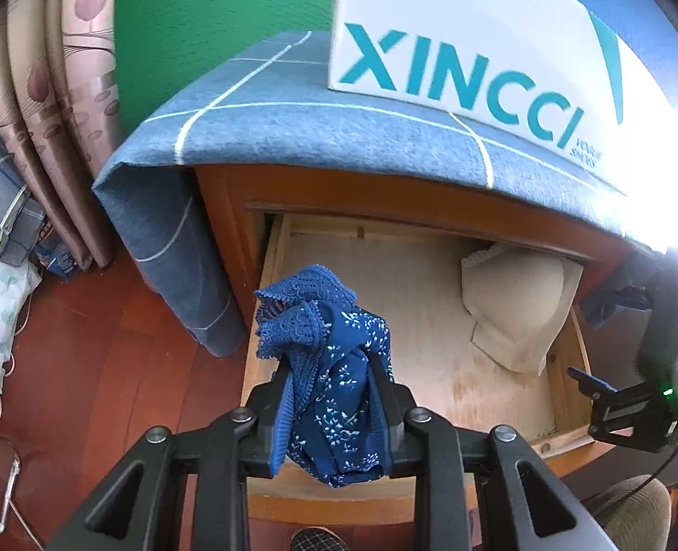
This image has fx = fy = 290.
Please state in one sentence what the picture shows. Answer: The picture shows a gripper holding a blue floral garment over an open wooden drawer.
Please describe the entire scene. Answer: A gripper holds a dark blue floral garment with lace trim above an open wooden drawer, which contains a beige padded garment. Above the drawer, a white box printed with teal lettering rests on a blue cloth with white lines. A reddish wooden floor and patterned curtains are visible on the left, and another gripper is visible on the right.
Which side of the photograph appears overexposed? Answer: The right side.
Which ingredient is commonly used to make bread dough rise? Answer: Yeast.
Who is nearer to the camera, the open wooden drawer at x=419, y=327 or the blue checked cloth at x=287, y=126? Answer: the blue checked cloth
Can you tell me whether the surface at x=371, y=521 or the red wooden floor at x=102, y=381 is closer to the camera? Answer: the surface at x=371, y=521
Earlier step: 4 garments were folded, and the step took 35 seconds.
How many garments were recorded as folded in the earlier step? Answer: Four garments were recorded as folded.
